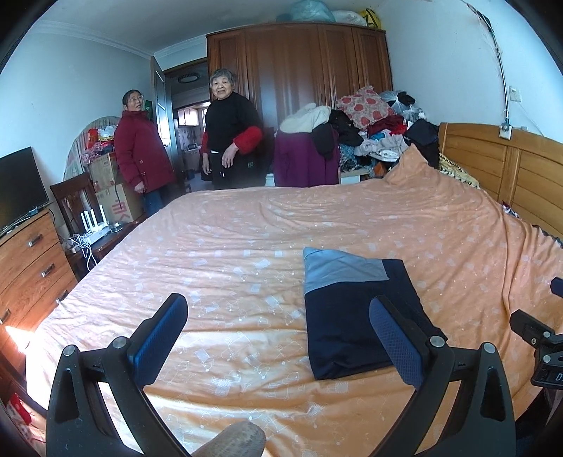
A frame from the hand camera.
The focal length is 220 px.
(1) Pixel x=298, y=223 from pixel x=139, y=158, distance (mm)? Roughly is fine. Format: JSON
Solution: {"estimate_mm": 1367}
(2) Please give distance of pixel x=329, y=195 from pixel x=285, y=288. In mm, please. Roughly is fine. Format: JSON
Solution: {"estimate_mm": 771}
(3) Work out how far pixel x=285, y=288 is from the camera's viewpoint. In mm, please. Roughly is fine. Format: JSON
Solution: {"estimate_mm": 537}
(4) Which one's further back, pixel x=329, y=195 or pixel x=145, y=197? Format: JSON
Solution: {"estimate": "pixel x=145, y=197"}
